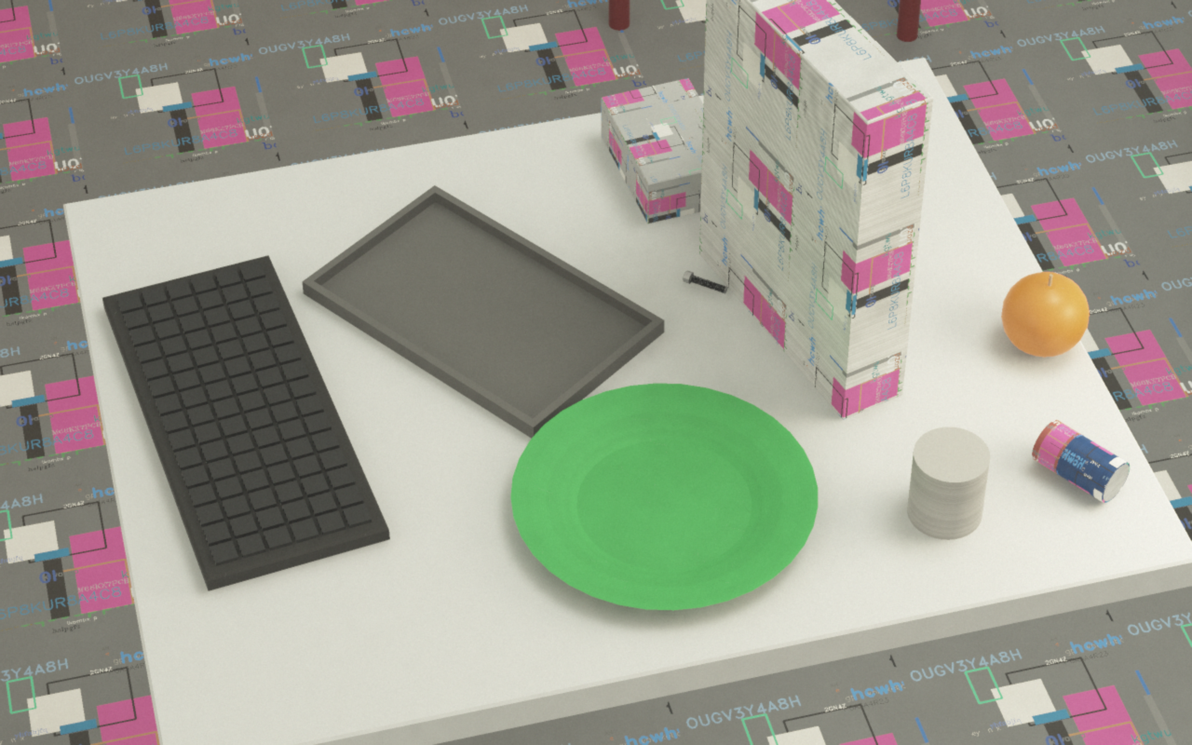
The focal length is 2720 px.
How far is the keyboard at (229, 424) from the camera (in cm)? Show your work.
True size ≈ 13.1 cm
Opposite edges: (156, 451), (327, 388)
Size in pixels = √((327 − 156)² + (451 − 388)²) = 182 px
Distance from the camera = focal length × true size ÷ size in pixels = 2720 × 13.1 ÷ 182 = 195.8 cm
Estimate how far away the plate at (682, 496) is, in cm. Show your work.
True size ≈ 21.3 cm
Opposite edges: (510, 496), (817, 496)
Size in pixels = 817 − 510 = 307 px
Distance from the camera = focal length × true size ÷ size in pixels = 2720 × 21.3 ÷ 307 = 188.7 cm
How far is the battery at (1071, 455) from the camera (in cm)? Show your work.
True size ≈ 6.7 cm
Opposite edges: (1039, 436), (1122, 486)
Size in pixels = √((1122 − 1039)² + (486 − 436)²) = 97 px
Distance from the camera = focal length × true size ÷ size in pixels = 2720 × 6.7 ÷ 97 = 187.9 cm
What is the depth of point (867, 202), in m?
1.819
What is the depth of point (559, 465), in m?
1.920
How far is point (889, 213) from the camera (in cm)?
183.9
